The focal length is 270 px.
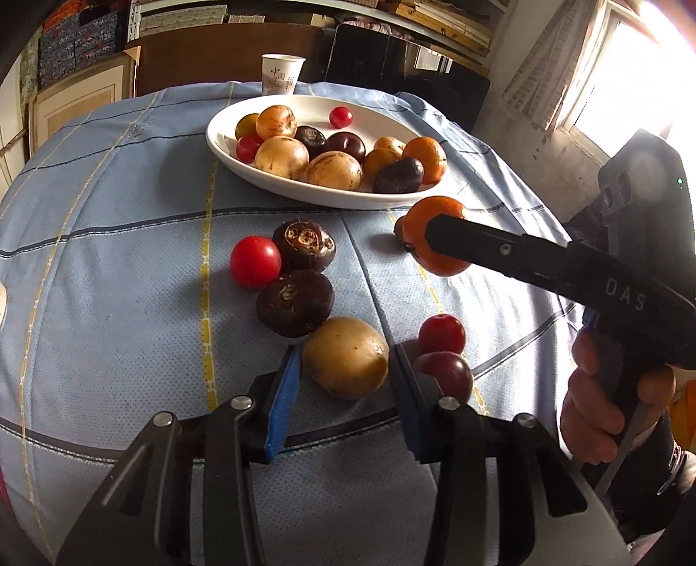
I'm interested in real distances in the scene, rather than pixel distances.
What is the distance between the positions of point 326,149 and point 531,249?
0.633 feet

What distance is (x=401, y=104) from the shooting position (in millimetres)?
511

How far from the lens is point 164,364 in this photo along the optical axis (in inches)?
4.61

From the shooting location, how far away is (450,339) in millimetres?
147

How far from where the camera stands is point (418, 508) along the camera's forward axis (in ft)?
0.334

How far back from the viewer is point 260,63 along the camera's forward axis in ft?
2.686

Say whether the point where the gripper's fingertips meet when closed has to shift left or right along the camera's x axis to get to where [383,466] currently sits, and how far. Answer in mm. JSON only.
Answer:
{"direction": "right", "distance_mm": 21}

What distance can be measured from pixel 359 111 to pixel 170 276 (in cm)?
33.0

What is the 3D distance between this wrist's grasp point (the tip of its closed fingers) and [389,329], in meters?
0.047

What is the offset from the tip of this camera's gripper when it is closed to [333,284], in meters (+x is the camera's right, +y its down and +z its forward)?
(-0.006, -0.036, 0.045)

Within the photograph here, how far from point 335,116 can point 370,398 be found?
1.072ft

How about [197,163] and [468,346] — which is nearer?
[468,346]

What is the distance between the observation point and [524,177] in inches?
47.29

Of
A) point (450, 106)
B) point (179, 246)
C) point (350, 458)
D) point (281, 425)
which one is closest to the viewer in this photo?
point (281, 425)

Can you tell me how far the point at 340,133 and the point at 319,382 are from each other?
208 mm

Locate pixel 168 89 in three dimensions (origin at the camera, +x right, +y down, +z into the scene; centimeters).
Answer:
(-34.8, -39.4, 33.4)

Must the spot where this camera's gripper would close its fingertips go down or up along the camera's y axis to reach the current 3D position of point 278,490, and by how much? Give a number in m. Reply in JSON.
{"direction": "down", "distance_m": 0.062}

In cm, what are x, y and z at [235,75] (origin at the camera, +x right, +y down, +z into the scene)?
(-47.1, -91.6, 82.1)

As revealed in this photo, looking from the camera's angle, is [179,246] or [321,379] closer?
[321,379]

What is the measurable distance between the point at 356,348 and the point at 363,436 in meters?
0.050

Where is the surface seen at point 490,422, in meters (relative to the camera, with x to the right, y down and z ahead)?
(0.047, 0.044, 0.070)

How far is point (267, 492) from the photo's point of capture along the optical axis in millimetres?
96

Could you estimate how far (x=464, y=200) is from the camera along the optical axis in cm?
30.1

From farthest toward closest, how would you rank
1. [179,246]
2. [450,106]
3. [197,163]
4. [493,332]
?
1. [450,106]
2. [197,163]
3. [493,332]
4. [179,246]

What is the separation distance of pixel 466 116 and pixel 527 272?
1.660 m

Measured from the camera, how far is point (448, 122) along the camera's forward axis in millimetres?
498

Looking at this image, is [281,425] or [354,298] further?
[354,298]
